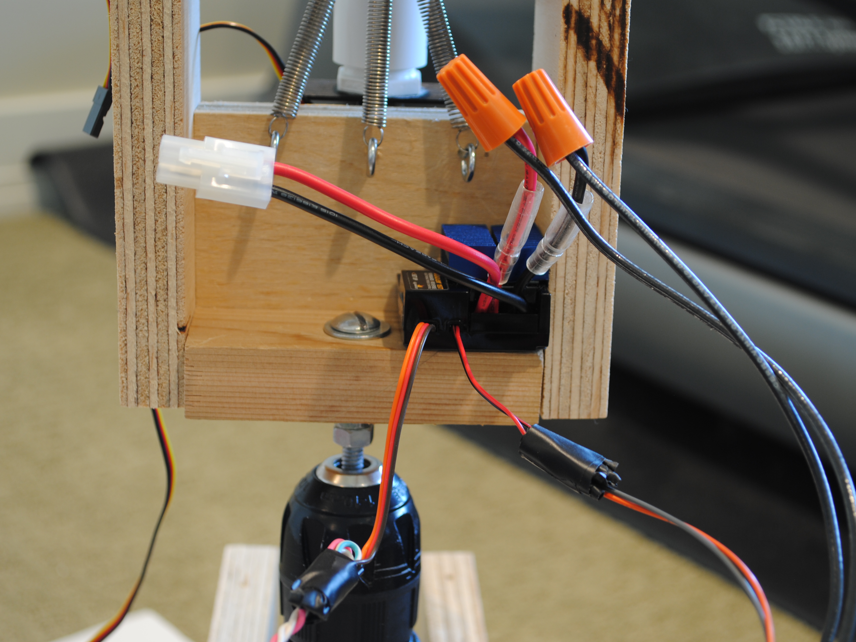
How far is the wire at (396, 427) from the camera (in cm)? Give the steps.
Edges: (422, 322), (366, 561)
Actual size ≈ 6.5 cm
Size in the image = √((422 − 366)² + (561 − 322)²) = 245 px
Focal length ≈ 1680 px
Depth = focal length × actual size ÷ size in the image = 1680 × 6.5 ÷ 245 = 44.6 cm
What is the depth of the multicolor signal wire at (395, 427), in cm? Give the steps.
Edges: (421, 322), (366, 561)
Actual size ≈ 6.5 cm
Size in the image = √((421 − 366)² + (561 − 322)²) = 245 px
Depth = focal length × actual size ÷ size in the image = 1680 × 6.5 ÷ 245 = 44.6 cm
